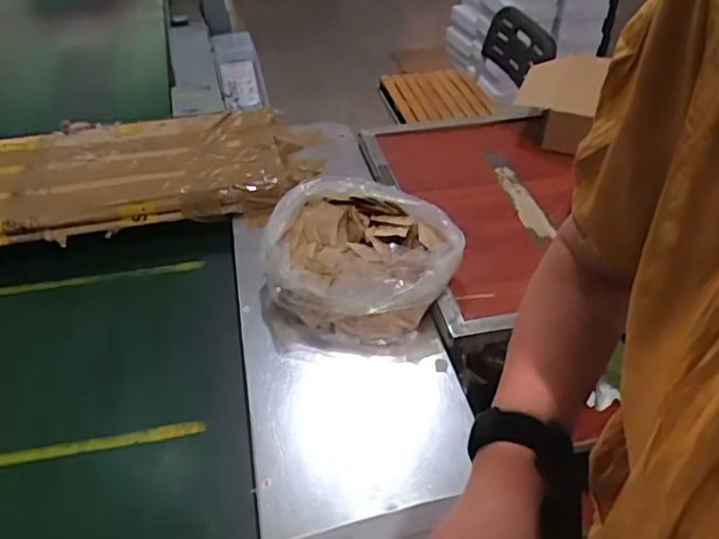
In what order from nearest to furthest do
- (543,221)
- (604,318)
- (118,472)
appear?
(604,318), (118,472), (543,221)

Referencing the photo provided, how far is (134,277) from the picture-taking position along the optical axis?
1.094 m

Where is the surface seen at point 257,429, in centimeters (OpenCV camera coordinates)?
(-13.0, 20.5, 80.8)

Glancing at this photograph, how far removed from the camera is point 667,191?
27.3 cm

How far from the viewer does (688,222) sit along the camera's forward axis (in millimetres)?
271

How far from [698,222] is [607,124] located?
9.2cm

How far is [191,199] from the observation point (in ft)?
3.604

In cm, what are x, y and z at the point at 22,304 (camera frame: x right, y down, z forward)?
(-58.4, 6.0, 109.4)

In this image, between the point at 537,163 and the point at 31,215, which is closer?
the point at 31,215

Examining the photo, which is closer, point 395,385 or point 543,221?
point 395,385

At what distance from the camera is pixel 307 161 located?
4.110 feet

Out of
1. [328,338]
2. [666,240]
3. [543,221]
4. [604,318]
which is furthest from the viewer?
[543,221]

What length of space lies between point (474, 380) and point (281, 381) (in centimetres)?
47.6

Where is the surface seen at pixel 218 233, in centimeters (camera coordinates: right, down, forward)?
(-25.4, -6.6, 113.9)

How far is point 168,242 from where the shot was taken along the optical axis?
1.103 m

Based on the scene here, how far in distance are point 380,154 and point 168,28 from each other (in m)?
0.832

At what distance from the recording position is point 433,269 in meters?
0.863

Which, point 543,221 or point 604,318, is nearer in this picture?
point 604,318

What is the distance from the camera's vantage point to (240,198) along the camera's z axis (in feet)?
3.671

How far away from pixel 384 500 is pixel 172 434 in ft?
0.976

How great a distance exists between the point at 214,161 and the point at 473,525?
0.939 metres

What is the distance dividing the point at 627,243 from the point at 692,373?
0.280ft

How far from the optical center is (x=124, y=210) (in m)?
1.072
